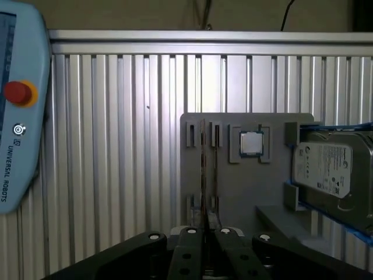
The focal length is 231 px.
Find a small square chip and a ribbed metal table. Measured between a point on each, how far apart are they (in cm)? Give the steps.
Small square chip: pixel (250, 142), depth: about 33.8 cm
Ribbed metal table: pixel (117, 146), depth: about 35.3 cm
Difference in the image plane: about 20.1 cm
Depth difference = 35.3 - 33.8 = 1.5 cm
Total distance = sqrt(difference in the image plane^2 + depth difference^2) = sqrt(20.1^2 + 1.5^2) = 20.2 cm
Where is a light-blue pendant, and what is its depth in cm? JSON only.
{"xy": [17, 117], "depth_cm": 31.4}
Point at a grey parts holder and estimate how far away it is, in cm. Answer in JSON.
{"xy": [244, 187], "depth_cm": 35.2}
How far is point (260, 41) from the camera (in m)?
0.35
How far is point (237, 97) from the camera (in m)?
0.35
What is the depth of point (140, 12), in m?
1.04
